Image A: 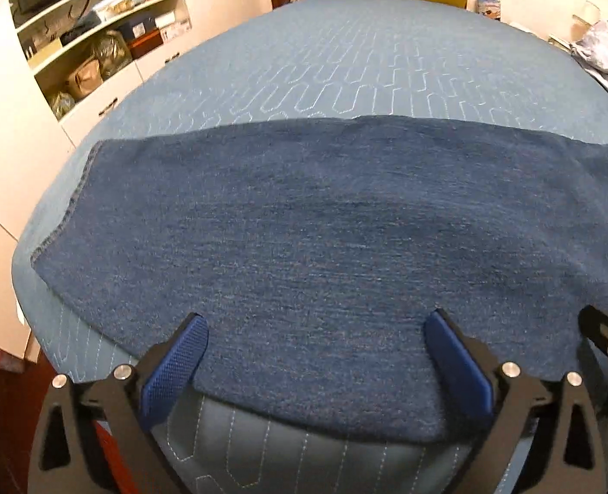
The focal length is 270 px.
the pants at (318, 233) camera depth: 4.2in.
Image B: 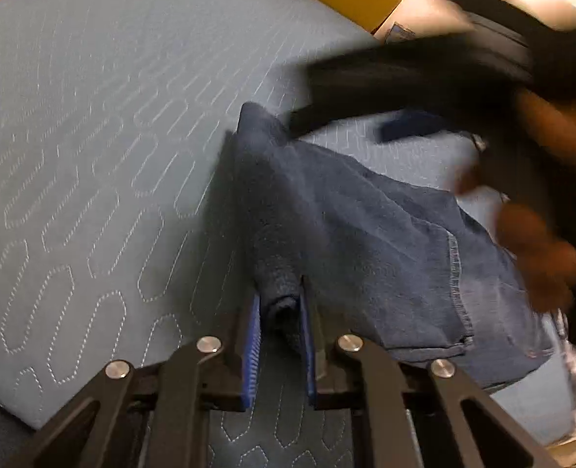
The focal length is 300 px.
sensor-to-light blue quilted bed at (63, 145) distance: 6.8in.
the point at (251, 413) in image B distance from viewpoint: 6.1in.
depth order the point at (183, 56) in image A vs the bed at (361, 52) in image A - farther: The point at (183, 56) in image A.
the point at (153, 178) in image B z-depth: 8.1in.
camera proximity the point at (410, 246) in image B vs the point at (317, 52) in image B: The point at (410, 246) in image B.
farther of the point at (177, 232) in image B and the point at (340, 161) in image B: The point at (340, 161) in image B.
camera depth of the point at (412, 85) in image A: 6.9in.
